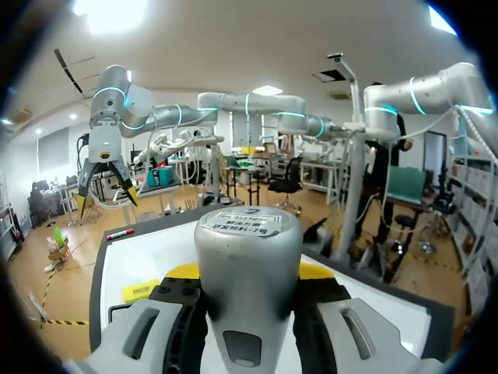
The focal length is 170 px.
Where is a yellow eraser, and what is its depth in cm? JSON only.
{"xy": [134, 292], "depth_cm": 25.3}
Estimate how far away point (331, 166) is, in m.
2.860
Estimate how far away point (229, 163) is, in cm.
273.2
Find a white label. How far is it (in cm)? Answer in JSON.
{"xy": [250, 224], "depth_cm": 7.3}
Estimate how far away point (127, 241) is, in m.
0.498
